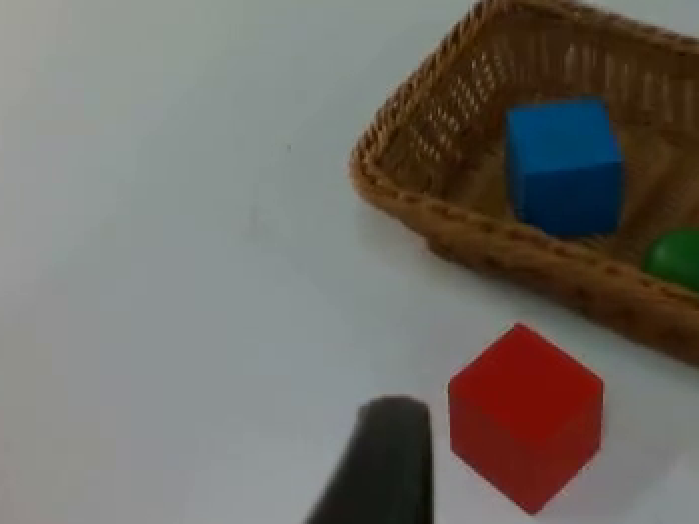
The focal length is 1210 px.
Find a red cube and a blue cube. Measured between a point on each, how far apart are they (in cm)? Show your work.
Red cube: at (526, 403), depth ≈ 50.6 cm
Blue cube: at (566, 180), depth ≈ 59.4 cm
Gap across the image ≈ 9.5 cm
Depth gap = 59.4 - 50.6 = 8.8 cm
Total distance = √(gap across the image² + depth gap²) = √(9.5² + 8.8²) = 12.9 cm
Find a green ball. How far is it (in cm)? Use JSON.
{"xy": [686, 258], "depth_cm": 56.4}
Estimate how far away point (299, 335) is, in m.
0.604
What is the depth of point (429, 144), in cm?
66.0
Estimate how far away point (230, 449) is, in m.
0.552
